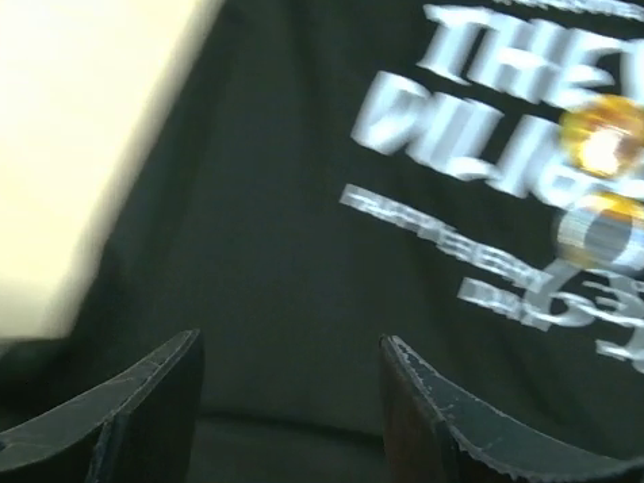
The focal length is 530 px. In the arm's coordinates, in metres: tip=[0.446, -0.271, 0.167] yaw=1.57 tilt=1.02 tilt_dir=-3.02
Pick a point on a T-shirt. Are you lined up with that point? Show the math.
T-shirt: at (356, 179)
Where the gripper would land if lowered vertically: (354, 345)
Error right in the image ≈ 0.003 m
Error up in the image ≈ 0.094 m
Image right, in the arm's axes = (cos(yaw), sin(yaw)) = (cos(1.57), sin(1.57)) = (0.001, 1.000)
Image up, in the arm's axes = (-sin(yaw), cos(yaw)) = (-1.000, 0.001)
Move = error right × image right + error up × image up = 0.003 × (0.001, 1.000) + 0.094 × (-1.000, 0.001) = (-0.094, 0.003) m
Goal = tip + move = (0.446, -0.271) + (-0.094, 0.003) = (0.352, -0.268) m
Length of the move = √((-0.094)² + 0.003²) = 0.094 m
Lined up (within 0.02 m)? 0.094 ≥ 0.02, so no
